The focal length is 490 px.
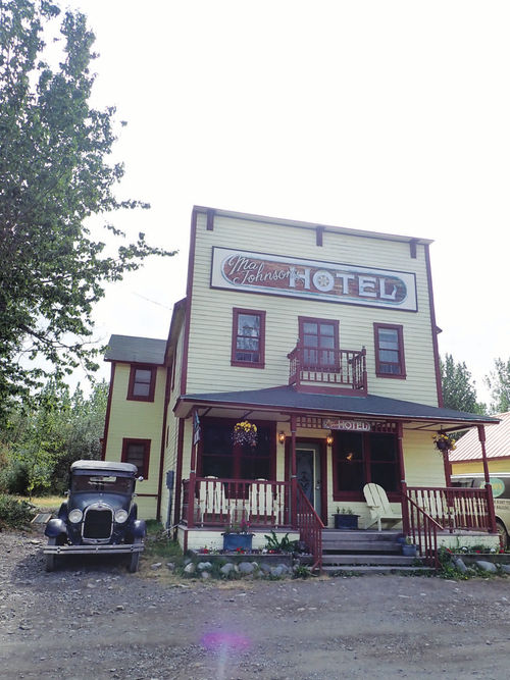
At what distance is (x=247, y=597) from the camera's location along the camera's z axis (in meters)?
7.88

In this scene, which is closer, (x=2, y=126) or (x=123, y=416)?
(x=2, y=126)

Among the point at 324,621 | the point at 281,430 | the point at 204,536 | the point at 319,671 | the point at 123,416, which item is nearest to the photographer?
the point at 319,671

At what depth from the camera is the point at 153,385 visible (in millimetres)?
21062

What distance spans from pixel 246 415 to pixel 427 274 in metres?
8.14

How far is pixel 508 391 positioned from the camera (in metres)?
45.0

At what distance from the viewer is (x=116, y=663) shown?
16.6 feet

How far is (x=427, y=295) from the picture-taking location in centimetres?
1627

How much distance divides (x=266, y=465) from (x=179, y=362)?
172 inches

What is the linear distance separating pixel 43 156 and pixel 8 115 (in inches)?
35.6

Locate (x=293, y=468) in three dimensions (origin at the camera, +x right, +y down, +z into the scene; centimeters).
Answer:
(91, 306, 1159)

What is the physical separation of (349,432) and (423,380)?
3.08 m

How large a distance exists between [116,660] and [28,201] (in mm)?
8121

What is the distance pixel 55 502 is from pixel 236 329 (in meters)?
16.8

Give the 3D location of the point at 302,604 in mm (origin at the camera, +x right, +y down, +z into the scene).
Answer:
(736, 4100, 7555)

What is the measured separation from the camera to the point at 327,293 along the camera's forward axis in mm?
15500

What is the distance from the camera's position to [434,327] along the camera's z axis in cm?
1592

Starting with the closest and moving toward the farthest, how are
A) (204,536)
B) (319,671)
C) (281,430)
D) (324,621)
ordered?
1. (319,671)
2. (324,621)
3. (204,536)
4. (281,430)

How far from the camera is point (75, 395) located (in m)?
56.7

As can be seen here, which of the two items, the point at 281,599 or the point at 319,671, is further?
the point at 281,599

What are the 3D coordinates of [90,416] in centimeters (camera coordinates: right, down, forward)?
(-1189, 552, 3512)

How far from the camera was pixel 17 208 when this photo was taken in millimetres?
9711
